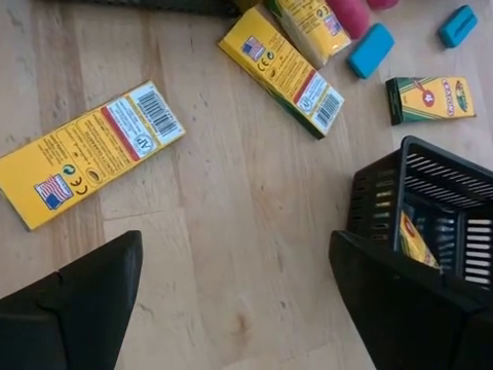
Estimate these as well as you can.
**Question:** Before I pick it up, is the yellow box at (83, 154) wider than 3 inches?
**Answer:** no

